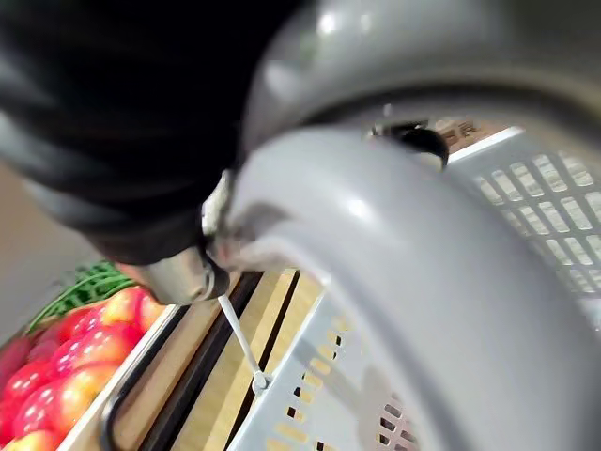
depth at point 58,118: 4.7 centimeters
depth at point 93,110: 4.7 centimeters
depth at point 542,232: 22.9 centimeters
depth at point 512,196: 22.8 centimeters
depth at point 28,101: 4.4 centimeters
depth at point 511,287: 3.9 centimeters
